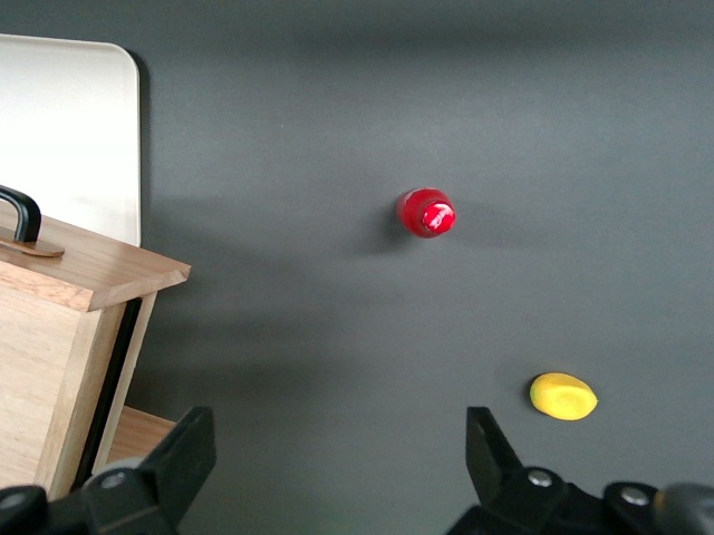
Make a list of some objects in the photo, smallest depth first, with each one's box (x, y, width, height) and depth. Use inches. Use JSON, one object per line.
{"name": "wooden box", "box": [0, 217, 190, 282], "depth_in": 12.1}
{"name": "red bottle", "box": [396, 188, 60, 51], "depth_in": 14.8}
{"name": "white tray", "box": [0, 35, 141, 210], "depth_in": 21.0}
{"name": "yellow lemon", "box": [530, 372, 68, 48], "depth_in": 22.0}

